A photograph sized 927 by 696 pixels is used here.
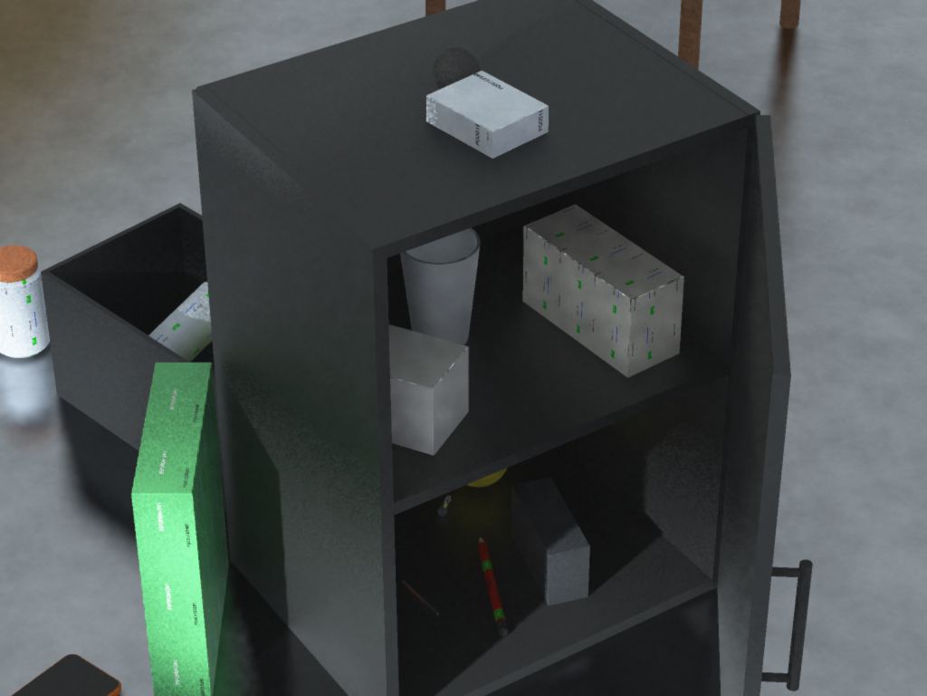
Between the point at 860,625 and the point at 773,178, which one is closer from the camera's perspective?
the point at 773,178

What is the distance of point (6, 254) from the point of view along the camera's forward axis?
2.693m

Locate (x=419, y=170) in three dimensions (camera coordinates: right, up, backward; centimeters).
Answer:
(-3.8, 15.2, -199.9)

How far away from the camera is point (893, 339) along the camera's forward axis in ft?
9.056

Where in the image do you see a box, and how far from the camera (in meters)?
[602, 290], 2.196 meters

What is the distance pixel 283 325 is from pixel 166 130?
1.112 metres

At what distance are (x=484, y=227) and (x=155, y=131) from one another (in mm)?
888

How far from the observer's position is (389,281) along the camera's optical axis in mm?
2351

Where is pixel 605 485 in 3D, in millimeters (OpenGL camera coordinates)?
(153, -149, -2519)

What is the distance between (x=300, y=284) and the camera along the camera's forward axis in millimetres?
2048

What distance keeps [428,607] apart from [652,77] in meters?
0.598

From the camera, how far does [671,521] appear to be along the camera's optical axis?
7.961 feet

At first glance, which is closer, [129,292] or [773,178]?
[773,178]

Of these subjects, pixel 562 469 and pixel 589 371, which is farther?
pixel 562 469

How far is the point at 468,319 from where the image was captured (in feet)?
7.366

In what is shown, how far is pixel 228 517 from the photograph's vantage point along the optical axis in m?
2.403

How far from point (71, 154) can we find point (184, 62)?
283 millimetres

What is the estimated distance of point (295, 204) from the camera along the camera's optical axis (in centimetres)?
200.0
